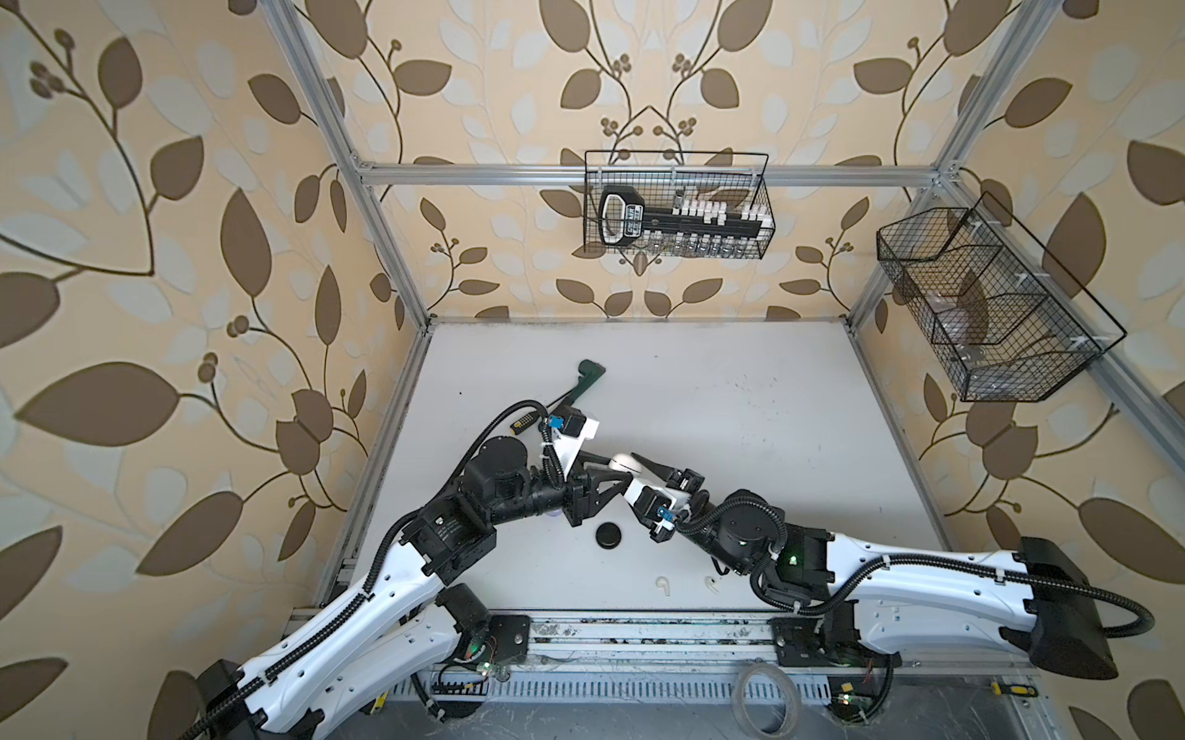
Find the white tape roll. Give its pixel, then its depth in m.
(739, 684), 0.678 m
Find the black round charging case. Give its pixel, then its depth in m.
(613, 539), 0.852 m
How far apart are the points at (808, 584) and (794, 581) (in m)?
0.016
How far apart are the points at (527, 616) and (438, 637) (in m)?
0.205
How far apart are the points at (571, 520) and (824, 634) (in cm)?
47.1
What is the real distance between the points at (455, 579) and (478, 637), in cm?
19.2
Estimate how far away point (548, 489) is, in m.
0.583
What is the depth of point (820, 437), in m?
0.995
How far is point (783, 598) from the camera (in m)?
0.526
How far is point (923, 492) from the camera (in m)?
0.967
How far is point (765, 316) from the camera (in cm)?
125.5
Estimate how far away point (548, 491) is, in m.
0.582
